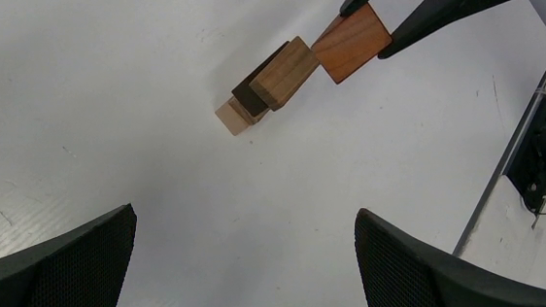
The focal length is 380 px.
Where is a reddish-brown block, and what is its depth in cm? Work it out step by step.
Position in the image: (352, 43)
Endpoints: (321, 64), (379, 19)
Size in the image = sqrt((379 - 321)^2 + (64 - 19)^2) = 73 px
True size ≈ 4.1 cm
Depth = focal length * true size / size in the image = 380 * 4.1 / 73 = 21.3 cm
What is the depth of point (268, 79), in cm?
28.9
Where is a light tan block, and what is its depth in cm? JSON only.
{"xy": [284, 73], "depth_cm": 29.6}
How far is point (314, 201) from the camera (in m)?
0.395
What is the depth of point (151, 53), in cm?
34.4
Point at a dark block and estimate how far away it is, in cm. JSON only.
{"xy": [252, 97], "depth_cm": 31.1}
